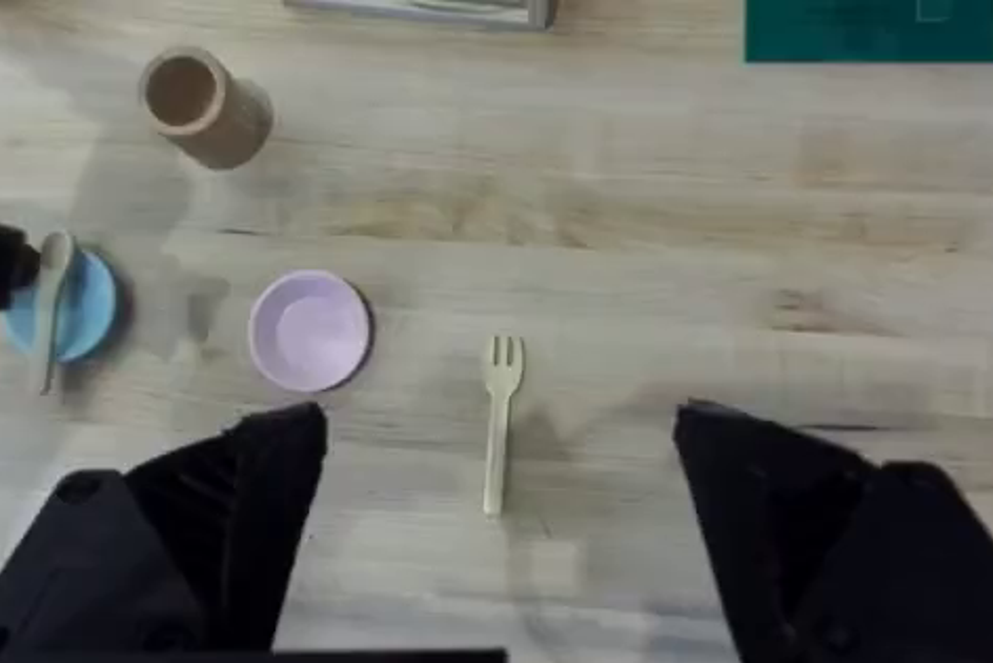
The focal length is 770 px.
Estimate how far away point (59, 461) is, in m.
0.513
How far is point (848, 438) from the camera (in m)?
0.470
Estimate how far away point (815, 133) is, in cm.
49.0
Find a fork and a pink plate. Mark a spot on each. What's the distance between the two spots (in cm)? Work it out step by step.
Fork: at (501, 360), depth ≈ 49.3 cm
Pink plate: at (310, 314), depth ≈ 50.2 cm
Offset across the image ≈ 12.8 cm
Depth offset = 50.2 - 49.3 = 0.9 cm
Straight-line distance = sqrt(offset across the image^2 + depth offset^2) = sqrt(12.8^2 + 0.9^2) = 12.8 cm
